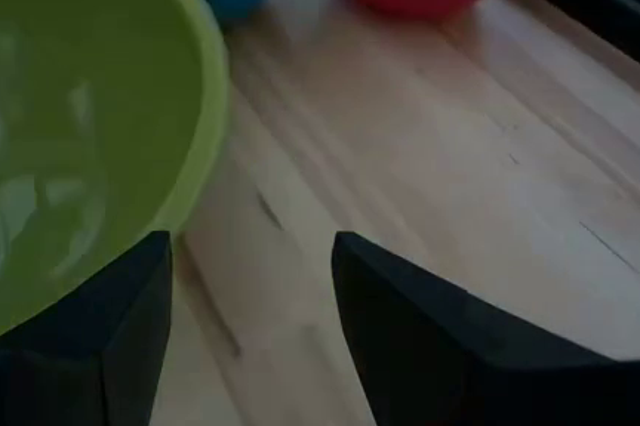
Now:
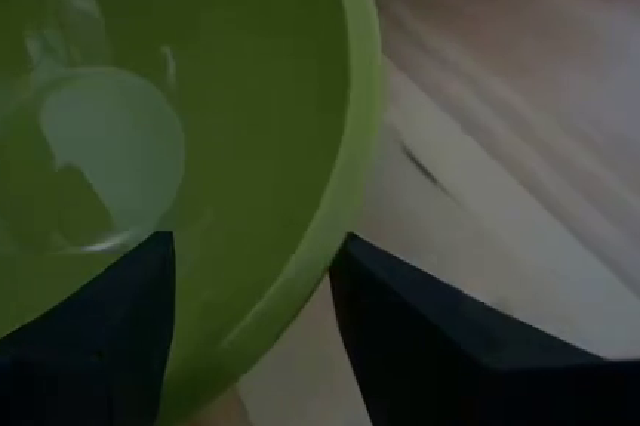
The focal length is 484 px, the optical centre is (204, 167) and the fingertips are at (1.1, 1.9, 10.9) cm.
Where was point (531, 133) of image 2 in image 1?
[353, 185]
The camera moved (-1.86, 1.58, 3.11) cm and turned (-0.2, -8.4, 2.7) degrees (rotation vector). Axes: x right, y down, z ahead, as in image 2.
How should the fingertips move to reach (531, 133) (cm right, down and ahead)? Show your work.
In image 1: (353, 185)
Lens distortion: small
Corrected for the turn = (353, 185) rotated by (0.2, 8.4, -2.7) degrees = (436, 175)
Disparity in x = 436 - 531 = -95 px
Pixels from centre = 436 - 204 = 232 px
Depth = (focal length × move right - pixels from centre × move ahead) / disparity = (484 × (-1.86) - 232 × 3.11) / (-95) = (-900.24 - 721.52) / (-95) = -1621.76 / (-95) = 17.1 cm
Right of the camera = (x - centre x) × depth / focal length = (531 - 204) × 17.1 / 484 = 11.6 cm
Down from the camera = (y - centre y) × depth / focal length = (133 - 167) × 17.1 / 484 = -1.2 cm
From the fingertips = (right, down, depth) - fingertips = (11.6, -1.2, 17.1) - (1.1, 1.9, 10.9) = (10.5, -3.1, 6.2) cm
Is that point where the fingertips would close? no
